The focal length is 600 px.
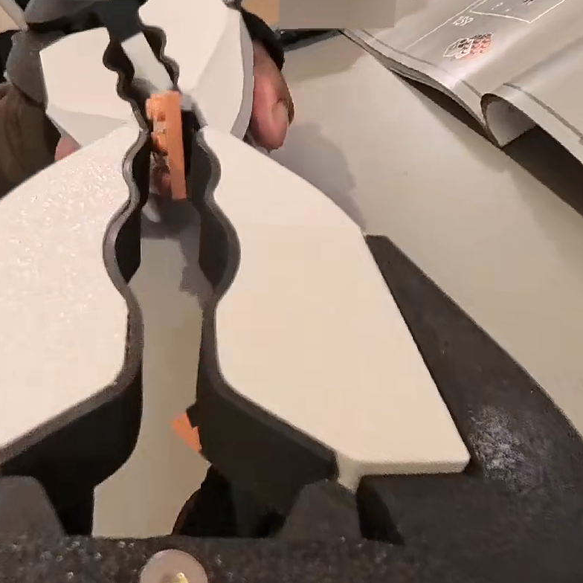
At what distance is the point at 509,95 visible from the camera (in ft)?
0.71

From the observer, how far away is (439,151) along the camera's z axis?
0.27 meters

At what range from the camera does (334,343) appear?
0.08 metres

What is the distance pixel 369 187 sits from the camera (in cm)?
28.1

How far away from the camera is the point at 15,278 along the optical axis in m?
0.08

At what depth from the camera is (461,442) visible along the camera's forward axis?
0.08 meters

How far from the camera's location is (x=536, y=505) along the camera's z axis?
0.07 meters

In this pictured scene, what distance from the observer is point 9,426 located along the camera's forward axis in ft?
0.22
